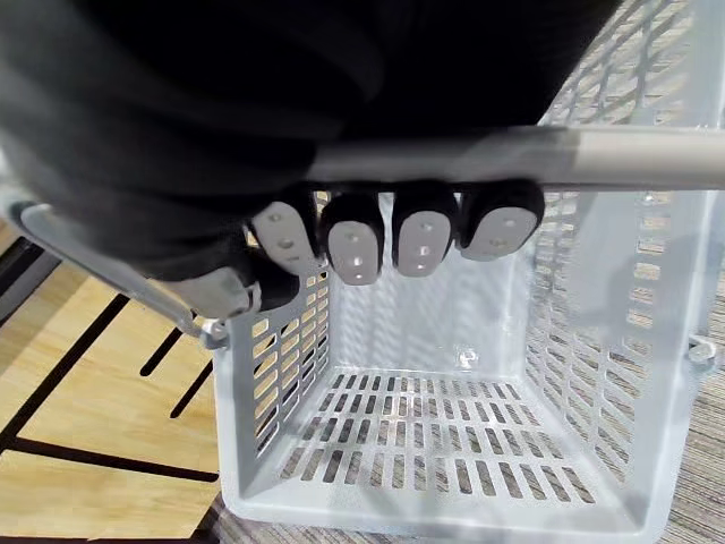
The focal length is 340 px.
Input: How far away from the viewer does the surface at 505,461 sit (centimeters)? Number only.
Output: 23.5
Input: How far does the empty basket seen at 588,339 lie from the point of view of this shot (centimeters)? Number only.
Output: 23.6
Input: Is it the case that the surface at 623,330 lies farther from the camera than the surface at 373,330?
Output: No.
Input: The surface at 182,231 vs the surface at 510,455: is the first one nearer the camera?
Output: Yes.
Input: Depth estimate for the surface at 460,264, please. In centimeters, please. Number only.
Output: 35.2
Input: From where this photo was taken, how far away is the surface at 316,188 (centimeters)? Number only.
Output: 8.7
